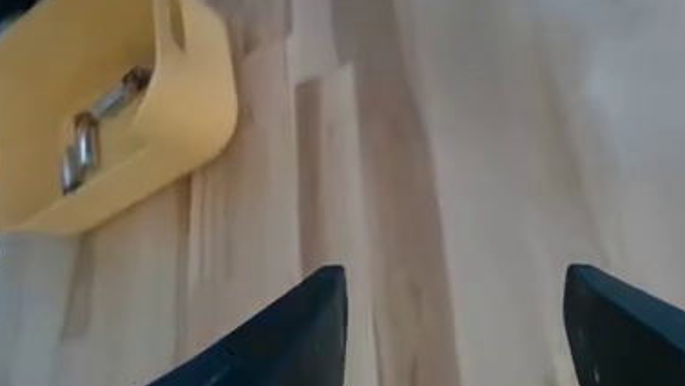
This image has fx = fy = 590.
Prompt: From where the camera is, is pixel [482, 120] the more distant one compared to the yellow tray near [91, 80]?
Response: nope

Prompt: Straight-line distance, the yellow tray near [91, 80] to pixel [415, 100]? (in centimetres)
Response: 31.0 cm

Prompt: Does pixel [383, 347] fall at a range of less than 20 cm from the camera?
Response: nope

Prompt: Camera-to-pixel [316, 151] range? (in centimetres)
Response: 35.3 cm

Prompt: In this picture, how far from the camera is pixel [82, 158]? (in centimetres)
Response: 48.3 cm

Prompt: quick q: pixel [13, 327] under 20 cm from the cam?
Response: nope

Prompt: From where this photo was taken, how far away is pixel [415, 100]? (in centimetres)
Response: 32.3 cm

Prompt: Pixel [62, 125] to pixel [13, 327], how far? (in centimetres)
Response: 16.4 cm

